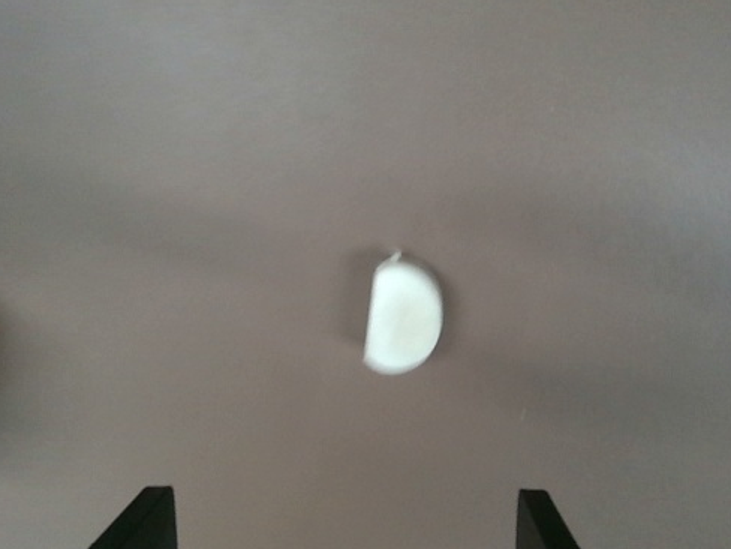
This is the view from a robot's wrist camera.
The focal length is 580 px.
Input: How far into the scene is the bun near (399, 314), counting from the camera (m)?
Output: It's about 0.326 m away.
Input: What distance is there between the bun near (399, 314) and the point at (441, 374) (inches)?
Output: Approximately 2.6 in.
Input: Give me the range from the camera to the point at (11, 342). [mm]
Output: That's 388 mm.
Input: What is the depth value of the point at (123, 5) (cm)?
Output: Maybe 33.1 cm.
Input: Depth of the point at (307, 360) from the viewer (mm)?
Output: Approximately 372 mm.
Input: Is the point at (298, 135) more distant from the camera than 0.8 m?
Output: no
